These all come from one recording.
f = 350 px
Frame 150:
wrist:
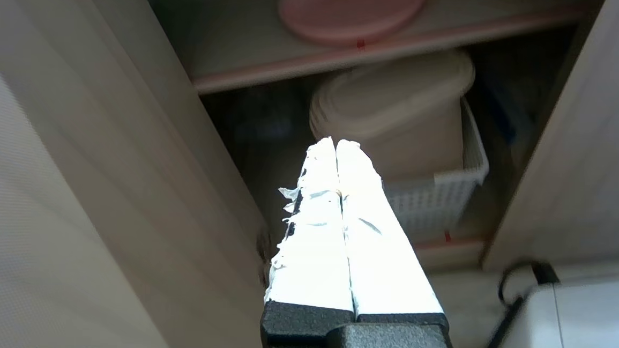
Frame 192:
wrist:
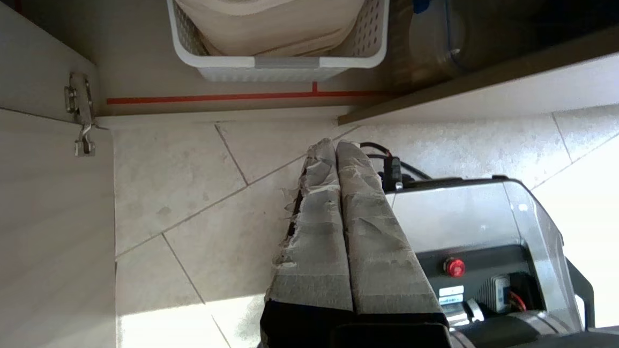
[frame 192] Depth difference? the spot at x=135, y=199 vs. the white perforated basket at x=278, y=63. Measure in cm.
22.6 cm
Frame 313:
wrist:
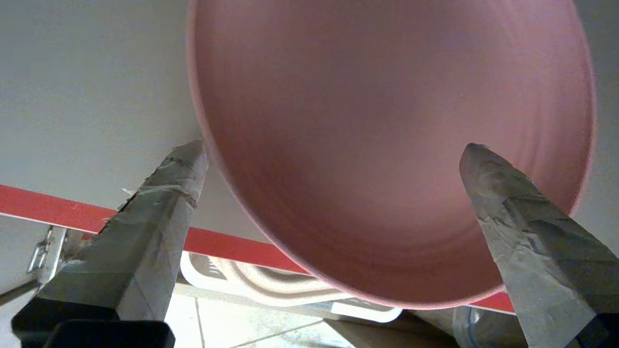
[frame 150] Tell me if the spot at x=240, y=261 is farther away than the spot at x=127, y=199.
yes
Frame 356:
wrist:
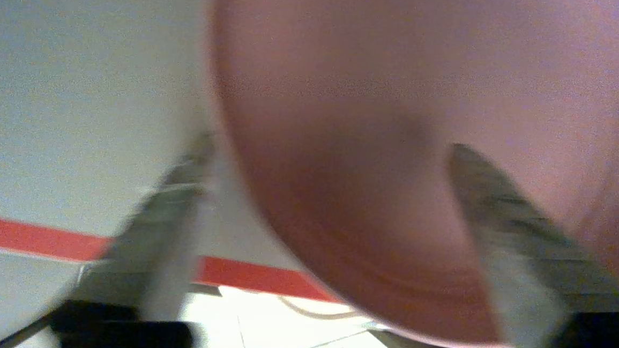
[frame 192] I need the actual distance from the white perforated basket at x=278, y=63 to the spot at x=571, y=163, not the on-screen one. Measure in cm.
82.3 cm
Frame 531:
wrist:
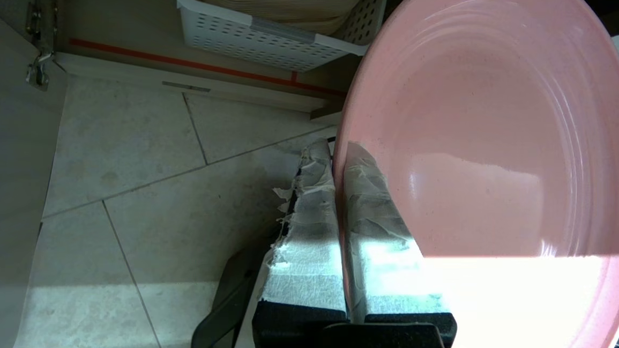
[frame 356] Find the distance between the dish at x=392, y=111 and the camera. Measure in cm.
13.6 cm
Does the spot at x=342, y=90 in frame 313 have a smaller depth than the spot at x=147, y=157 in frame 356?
no
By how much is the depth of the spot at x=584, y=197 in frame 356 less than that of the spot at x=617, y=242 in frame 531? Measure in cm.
3.5 cm
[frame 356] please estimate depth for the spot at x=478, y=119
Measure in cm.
14.4 cm
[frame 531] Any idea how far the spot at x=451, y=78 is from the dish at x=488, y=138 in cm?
3.7 cm
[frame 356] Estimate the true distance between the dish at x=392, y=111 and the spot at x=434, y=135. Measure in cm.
2.0 cm
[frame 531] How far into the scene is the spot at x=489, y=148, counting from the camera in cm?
17.1 cm
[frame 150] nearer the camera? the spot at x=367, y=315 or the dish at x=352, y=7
the spot at x=367, y=315
